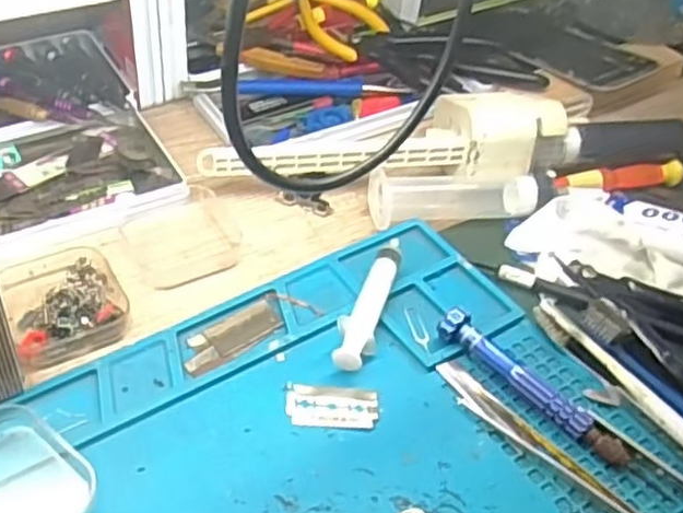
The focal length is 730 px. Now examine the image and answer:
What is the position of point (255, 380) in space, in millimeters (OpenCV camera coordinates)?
(-42, 60, 350)

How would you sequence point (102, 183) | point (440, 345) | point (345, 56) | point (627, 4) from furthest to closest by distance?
point (627, 4) > point (345, 56) > point (102, 183) > point (440, 345)

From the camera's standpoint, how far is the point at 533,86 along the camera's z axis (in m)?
0.536

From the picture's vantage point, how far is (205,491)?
30.6 cm

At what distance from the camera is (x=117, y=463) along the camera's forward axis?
307 mm

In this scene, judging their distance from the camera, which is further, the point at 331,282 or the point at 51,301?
the point at 331,282

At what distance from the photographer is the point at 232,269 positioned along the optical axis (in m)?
0.410

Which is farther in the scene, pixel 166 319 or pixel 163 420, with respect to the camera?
pixel 166 319

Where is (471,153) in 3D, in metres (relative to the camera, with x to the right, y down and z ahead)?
(0.076, -0.061, 0.456)

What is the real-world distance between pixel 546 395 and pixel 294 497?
5.07 inches

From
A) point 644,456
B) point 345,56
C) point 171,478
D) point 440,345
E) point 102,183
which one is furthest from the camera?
point 345,56

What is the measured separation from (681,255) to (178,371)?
0.924 feet

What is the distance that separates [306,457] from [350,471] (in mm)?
20

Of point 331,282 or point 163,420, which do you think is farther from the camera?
point 331,282

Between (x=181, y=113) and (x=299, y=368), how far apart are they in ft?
0.772

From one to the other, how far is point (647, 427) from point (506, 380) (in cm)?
6.5

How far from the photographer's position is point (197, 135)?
1.621ft

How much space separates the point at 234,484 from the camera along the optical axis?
0.310 meters

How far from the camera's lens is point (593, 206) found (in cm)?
45.4

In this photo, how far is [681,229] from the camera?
1.441 ft

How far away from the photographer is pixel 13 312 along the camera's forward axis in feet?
1.212

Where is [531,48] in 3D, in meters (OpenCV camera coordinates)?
(0.150, -0.166, 0.626)

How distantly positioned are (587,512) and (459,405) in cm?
7.0
